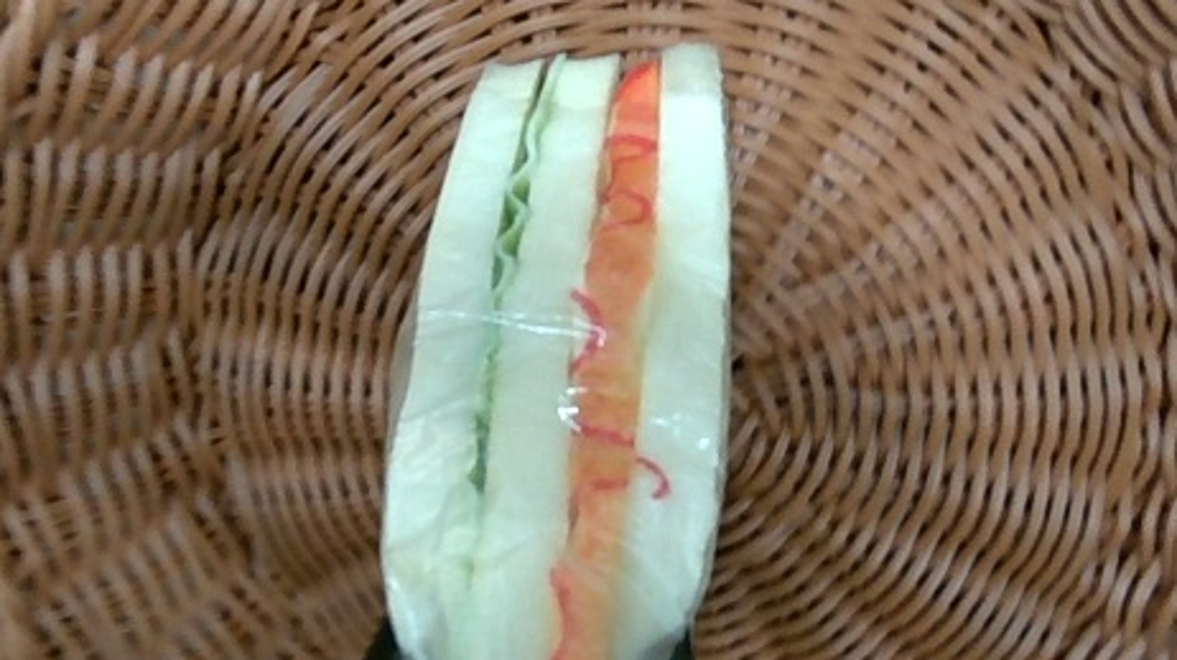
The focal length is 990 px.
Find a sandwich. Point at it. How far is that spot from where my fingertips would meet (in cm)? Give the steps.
Where the fingertips would meet: at (545, 635), depth ≈ 16.3 cm
Sandwich: at (559, 431), depth ≈ 14.2 cm
Ahead = object depth - fingertip depth = 14.2 - 16.3 = -2.1 cm
Right of the fingertips ≈ 0.4 cm
Down from the fingertips ≈ -3.6 cm
Total distance = √(ahead² + right² + down²) = √((-2.1)² + 0.4² + (-3.6)²) = 4.2 cm
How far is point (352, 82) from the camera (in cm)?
21.6
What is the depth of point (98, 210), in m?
0.207
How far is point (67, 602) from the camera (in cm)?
21.2
